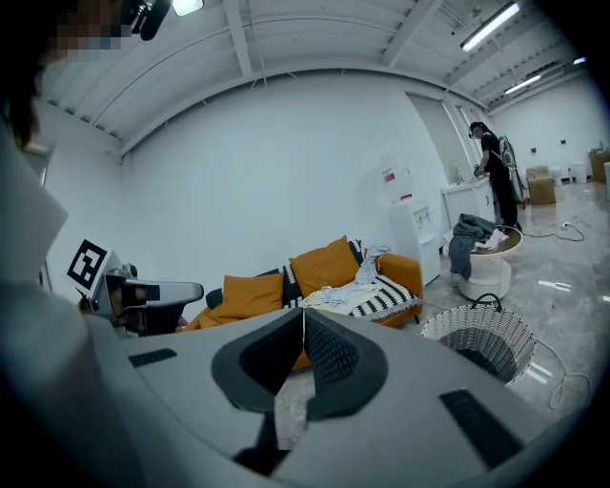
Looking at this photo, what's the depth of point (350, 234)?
The depth is 131.0 centimetres.
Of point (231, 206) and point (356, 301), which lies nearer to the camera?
That's point (356, 301).
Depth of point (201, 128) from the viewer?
The camera is 110.9 centimetres from point (201, 128).
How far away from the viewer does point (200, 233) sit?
About 118.2 centimetres.
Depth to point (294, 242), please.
It's about 126.6 centimetres away.
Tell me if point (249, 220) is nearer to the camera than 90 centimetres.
No
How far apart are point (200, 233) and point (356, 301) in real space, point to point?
142.6 centimetres
